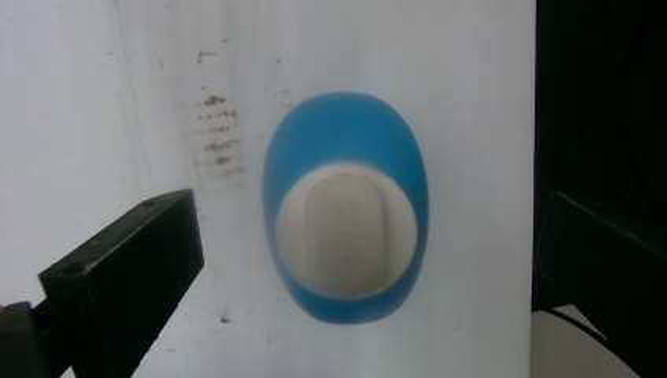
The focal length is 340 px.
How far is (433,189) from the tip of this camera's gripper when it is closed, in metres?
0.167

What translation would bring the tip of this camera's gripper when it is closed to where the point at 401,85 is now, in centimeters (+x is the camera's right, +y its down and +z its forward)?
(4.1, -8.4, 14.0)

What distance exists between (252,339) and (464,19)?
30.4 centimetres

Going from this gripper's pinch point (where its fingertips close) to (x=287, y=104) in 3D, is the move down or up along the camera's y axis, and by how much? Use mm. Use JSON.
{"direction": "up", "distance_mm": 71}

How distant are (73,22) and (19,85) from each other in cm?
6.6

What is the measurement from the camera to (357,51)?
25.0 centimetres

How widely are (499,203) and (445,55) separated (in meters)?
0.120

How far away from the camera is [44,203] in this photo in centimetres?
27.7

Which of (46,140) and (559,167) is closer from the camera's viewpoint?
(46,140)

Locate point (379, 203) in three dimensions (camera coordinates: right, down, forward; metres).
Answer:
(0.010, 0.003, 0.072)

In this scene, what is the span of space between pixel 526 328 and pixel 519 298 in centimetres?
2.8

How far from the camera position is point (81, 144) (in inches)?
10.52

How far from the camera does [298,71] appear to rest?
253 millimetres

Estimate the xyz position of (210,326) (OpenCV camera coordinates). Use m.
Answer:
(-0.107, 0.118, 0.292)

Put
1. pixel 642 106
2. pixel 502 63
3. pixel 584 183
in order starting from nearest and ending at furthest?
pixel 502 63 → pixel 642 106 → pixel 584 183

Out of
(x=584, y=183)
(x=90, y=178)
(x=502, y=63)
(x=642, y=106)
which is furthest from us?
(x=584, y=183)

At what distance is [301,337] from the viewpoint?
29.1 centimetres

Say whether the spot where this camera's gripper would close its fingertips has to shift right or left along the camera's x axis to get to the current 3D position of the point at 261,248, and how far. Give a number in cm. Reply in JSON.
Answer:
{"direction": "left", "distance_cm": 6.8}

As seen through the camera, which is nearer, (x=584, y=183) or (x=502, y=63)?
(x=502, y=63)

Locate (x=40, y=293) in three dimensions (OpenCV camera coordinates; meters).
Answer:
(-0.253, 0.090, 0.292)

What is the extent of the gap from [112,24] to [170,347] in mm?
265

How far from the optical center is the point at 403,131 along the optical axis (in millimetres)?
258

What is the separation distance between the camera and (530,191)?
264mm

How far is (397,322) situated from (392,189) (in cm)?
24.0

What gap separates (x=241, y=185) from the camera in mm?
270

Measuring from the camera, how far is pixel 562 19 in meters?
0.299
